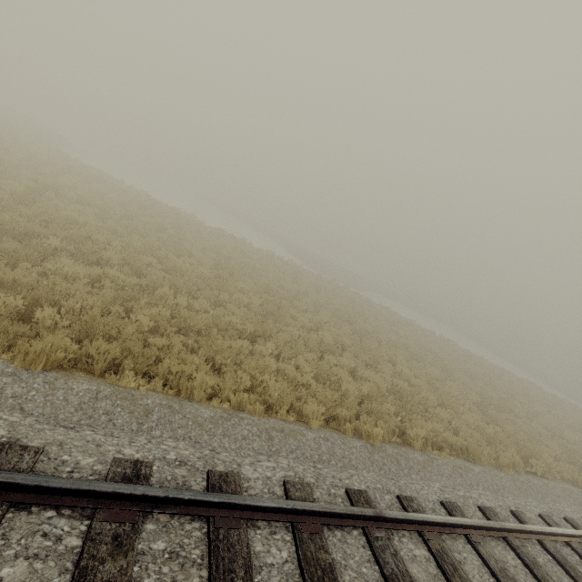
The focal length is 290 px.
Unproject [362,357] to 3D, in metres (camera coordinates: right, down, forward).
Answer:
(2.88, 2.70, 11.74)

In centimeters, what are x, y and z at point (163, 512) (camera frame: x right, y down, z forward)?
(-128, 222, 291)

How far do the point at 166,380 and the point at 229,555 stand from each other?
143 inches

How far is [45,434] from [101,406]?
81cm

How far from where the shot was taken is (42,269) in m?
7.04

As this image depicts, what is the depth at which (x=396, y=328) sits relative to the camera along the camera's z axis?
21.5 m

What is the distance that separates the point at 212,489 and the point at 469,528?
4.41 metres

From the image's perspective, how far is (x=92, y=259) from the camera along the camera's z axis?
833 centimetres

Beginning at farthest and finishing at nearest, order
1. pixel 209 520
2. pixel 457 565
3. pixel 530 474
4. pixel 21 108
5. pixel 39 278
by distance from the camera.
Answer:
pixel 21 108, pixel 530 474, pixel 39 278, pixel 457 565, pixel 209 520

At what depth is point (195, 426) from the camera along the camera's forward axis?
4.40 m

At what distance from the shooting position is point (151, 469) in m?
3.26

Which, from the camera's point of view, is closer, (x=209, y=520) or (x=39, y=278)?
(x=209, y=520)

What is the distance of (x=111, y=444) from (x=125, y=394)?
41.3 inches

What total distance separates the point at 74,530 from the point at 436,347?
24366 millimetres

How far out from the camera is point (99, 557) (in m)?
2.40

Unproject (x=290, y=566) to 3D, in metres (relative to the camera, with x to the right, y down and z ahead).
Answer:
(0.00, 2.91, 3.08)

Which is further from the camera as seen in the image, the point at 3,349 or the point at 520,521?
the point at 520,521

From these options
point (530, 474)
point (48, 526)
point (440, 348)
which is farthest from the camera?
point (440, 348)

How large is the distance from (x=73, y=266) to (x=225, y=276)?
7.01 m

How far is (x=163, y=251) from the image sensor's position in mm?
12953
